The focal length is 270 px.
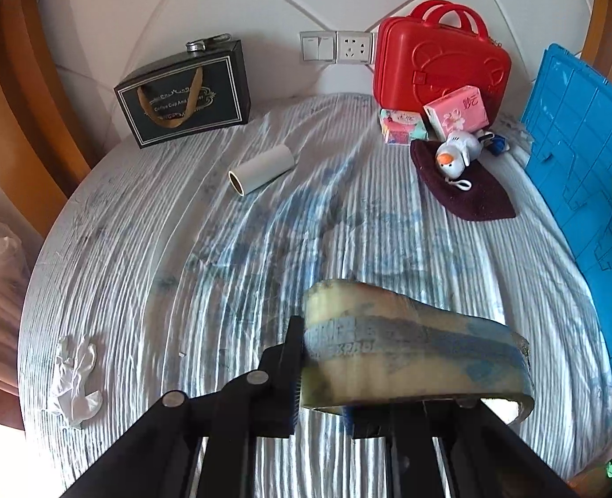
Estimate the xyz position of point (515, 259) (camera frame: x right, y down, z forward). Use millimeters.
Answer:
(326, 14, 333)

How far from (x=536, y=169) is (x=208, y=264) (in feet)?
2.07

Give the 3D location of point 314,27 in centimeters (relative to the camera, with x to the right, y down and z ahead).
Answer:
(1.3, -49.3, 46.0)

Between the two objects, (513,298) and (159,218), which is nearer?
(513,298)

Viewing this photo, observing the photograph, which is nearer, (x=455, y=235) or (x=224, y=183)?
(x=455, y=235)

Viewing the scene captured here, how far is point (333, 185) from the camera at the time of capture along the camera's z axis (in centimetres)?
41.5

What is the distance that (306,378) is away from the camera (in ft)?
0.28

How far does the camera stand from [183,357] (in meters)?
0.29

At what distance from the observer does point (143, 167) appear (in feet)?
1.64

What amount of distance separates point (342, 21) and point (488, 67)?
329 millimetres

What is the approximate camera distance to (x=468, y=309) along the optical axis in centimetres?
29.9

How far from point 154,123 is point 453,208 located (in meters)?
0.62

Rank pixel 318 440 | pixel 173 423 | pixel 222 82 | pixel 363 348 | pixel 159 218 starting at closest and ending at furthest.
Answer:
pixel 173 423
pixel 363 348
pixel 318 440
pixel 159 218
pixel 222 82

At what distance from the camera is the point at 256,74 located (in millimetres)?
550

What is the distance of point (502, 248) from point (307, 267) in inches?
11.98

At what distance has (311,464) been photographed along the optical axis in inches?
8.55

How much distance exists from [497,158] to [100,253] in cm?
81.0

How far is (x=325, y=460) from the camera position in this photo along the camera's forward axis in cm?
21.9

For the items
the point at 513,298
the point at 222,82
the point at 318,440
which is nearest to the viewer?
the point at 318,440

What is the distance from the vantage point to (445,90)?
17.10 inches

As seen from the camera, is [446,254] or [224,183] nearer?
[446,254]

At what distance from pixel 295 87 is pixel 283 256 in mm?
468

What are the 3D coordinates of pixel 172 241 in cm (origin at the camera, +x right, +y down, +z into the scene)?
(-20.1, -1.3, 37.8)
